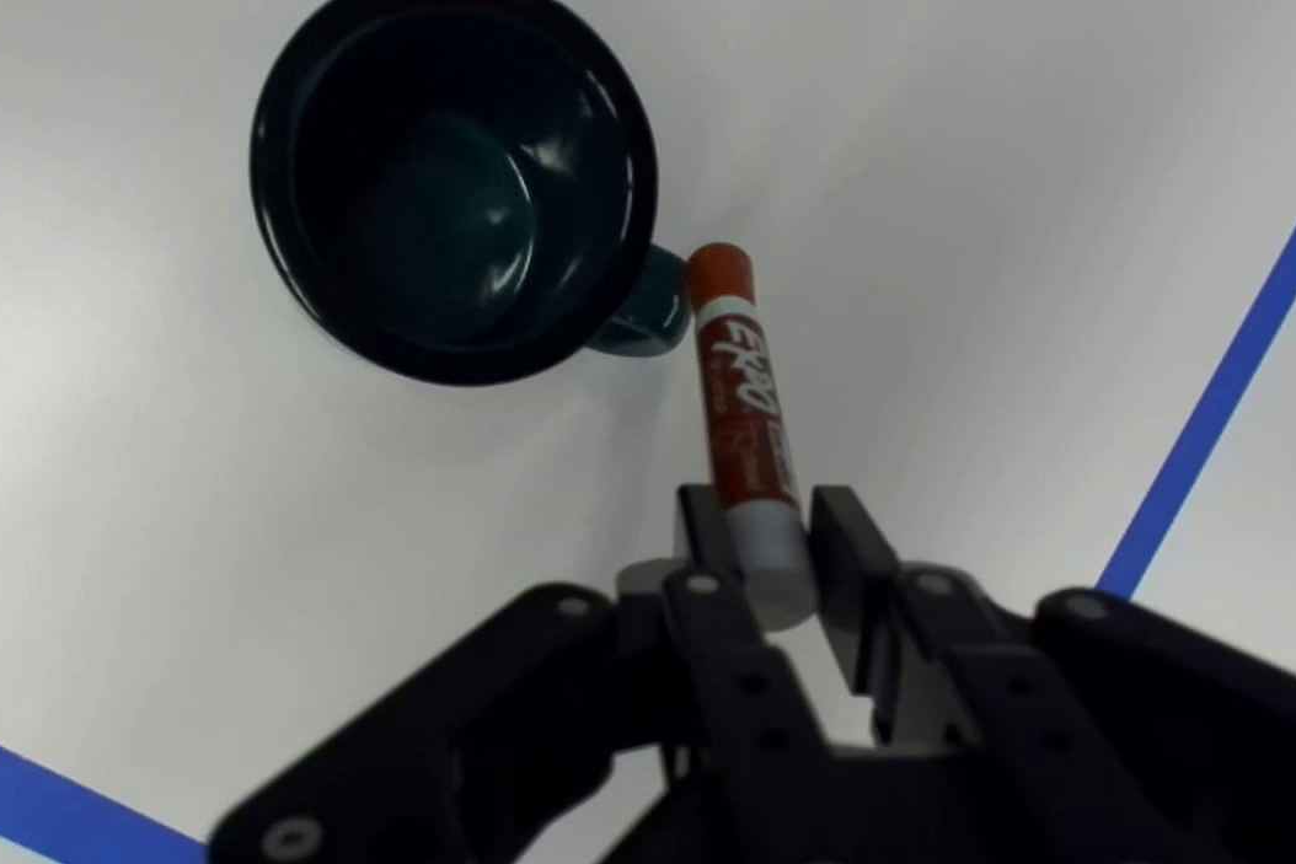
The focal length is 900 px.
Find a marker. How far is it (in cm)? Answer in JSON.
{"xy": [748, 444], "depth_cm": 18.6}
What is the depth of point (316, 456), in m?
0.311
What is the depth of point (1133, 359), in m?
0.433
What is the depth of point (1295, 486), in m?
0.477
